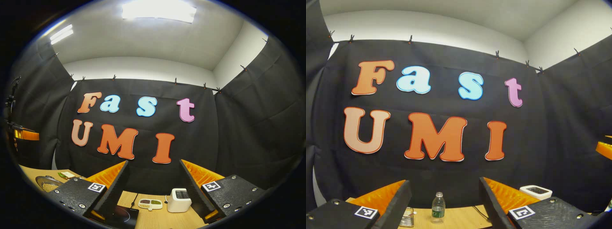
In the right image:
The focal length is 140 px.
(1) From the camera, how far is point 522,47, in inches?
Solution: 88.2 in
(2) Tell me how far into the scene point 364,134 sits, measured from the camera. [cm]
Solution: 62.8 cm
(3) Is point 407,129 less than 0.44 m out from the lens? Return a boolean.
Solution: False
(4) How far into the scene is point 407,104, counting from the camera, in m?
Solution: 0.755 m
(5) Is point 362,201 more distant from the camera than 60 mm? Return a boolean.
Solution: True
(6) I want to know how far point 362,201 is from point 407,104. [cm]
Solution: 73.1 cm
